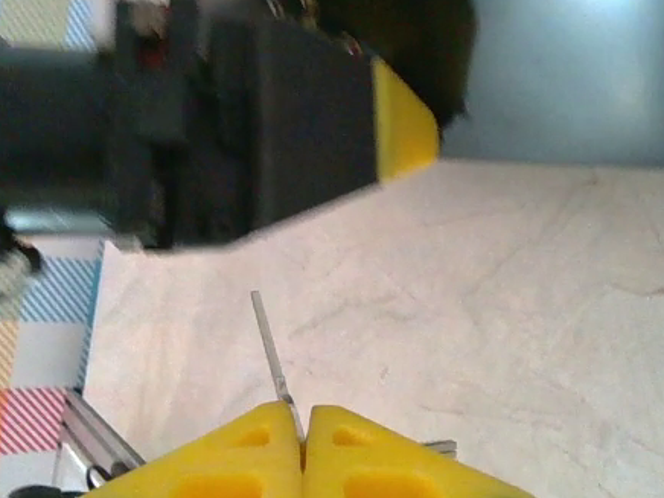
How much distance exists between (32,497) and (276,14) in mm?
454

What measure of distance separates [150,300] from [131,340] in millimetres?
59

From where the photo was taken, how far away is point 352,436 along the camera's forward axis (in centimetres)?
8.2

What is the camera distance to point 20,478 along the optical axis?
0.777 metres

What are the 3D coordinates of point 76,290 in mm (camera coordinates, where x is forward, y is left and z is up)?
(796, 347, -56)

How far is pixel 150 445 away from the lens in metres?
0.585

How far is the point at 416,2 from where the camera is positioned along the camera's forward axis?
158 mm

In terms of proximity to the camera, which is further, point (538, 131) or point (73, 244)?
point (73, 244)

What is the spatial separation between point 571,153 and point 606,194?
10.1 centimetres

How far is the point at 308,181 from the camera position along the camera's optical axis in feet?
0.513

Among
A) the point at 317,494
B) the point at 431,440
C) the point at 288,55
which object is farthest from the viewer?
the point at 431,440

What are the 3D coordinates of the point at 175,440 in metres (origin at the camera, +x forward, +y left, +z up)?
(0.545, 0.142, -0.174)

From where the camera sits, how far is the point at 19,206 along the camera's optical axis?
0.494 ft

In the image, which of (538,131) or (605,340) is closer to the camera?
(538,131)

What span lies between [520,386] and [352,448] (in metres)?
0.230

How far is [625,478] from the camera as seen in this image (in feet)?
0.816

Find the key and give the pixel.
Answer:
(273, 357)

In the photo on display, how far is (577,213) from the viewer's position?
273mm
